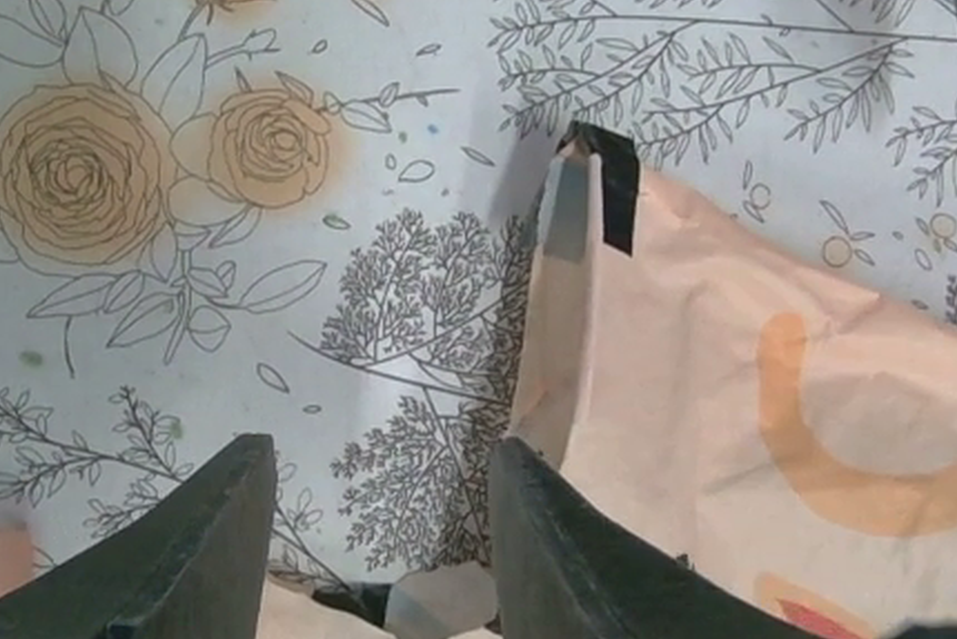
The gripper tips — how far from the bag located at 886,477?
124 mm
